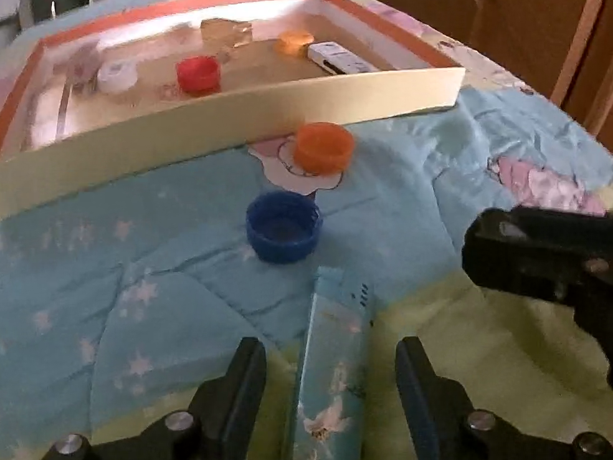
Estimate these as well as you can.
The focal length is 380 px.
Which one is more in the foreground, the blue cap near [283, 222] or the orange cap near [325, 146]? -> The blue cap.
To pick up the orange cap near [325, 146], how wide is it across, in centimetres? -> Approximately 2.9 cm.
Let me know the depth of the pastel cartoon cloth near [83, 312]. (Unit: centimetres) -> Approximately 12.4 cm.
